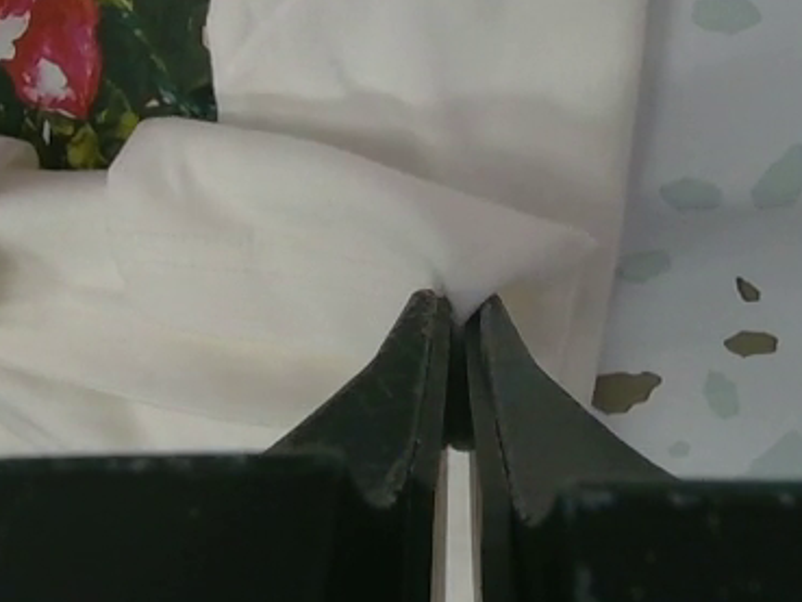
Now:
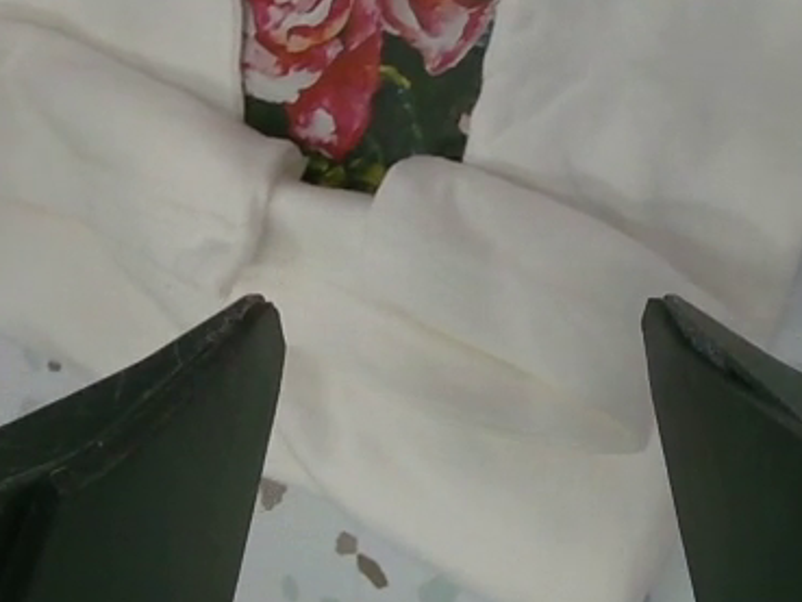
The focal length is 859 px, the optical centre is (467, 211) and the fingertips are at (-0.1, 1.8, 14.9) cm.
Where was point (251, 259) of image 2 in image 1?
out of view
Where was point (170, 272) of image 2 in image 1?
out of view
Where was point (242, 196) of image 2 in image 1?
out of view
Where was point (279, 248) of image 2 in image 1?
[15, 271]
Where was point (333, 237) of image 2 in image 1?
[74, 244]
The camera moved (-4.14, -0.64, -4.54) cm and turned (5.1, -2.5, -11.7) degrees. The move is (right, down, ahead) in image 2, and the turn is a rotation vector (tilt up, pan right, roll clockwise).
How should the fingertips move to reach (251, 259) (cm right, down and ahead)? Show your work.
Same point in image 1: out of view, so can't triangulate
Depth by eye: about 24.3 cm
Right of the camera = (x - centre x) * depth / focal length = (251 - 467) * 24.3 / 859 = -6.1 cm
Down from the camera = (y - centre y) * depth / focal length = (259 - 211) * 24.3 / 859 = 1.4 cm
Offset = (right, down, depth) - fingertips = (-6.1, 1.4, 24.3) - (-0.1, 1.8, 14.9) = (-6.0, -0.4, 9.4) cm
Would closing now pinch that exact spot? no
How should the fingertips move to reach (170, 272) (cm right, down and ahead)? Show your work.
Same point in image 1: out of view, so can't triangulate
Depth by eye: about 25.6 cm
Right of the camera = (x - centre x) * depth / focal length = (170 - 467) * 25.6 / 859 = -8.9 cm
Down from the camera = (y - centre y) * depth / focal length = (272 - 211) * 25.6 / 859 = 1.8 cm
Offset = (right, down, depth) - fingertips = (-8.9, 1.8, 25.6) - (-0.1, 1.8, 14.9) = (-8.8, 0.0, 10.7) cm
Would closing now pinch that exact spot? no
